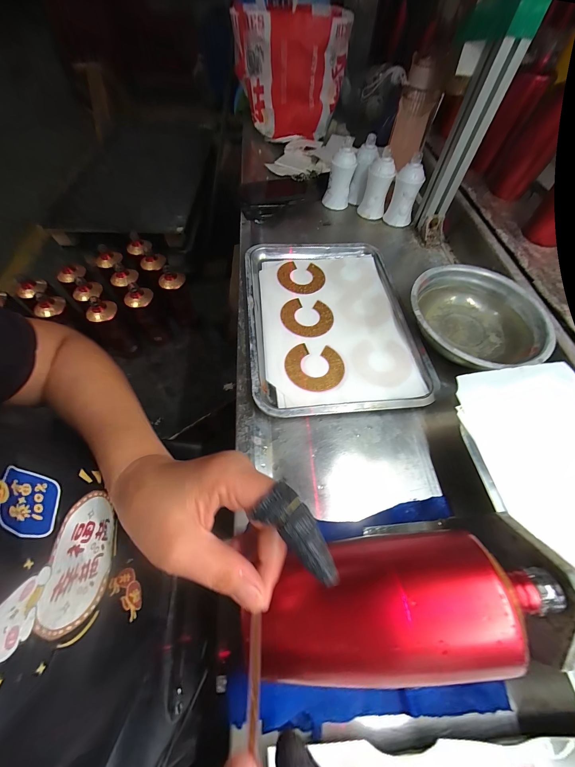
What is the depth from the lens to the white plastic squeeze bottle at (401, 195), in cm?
56.1
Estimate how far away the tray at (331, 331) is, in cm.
43.8
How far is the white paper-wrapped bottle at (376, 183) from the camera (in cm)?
58.0
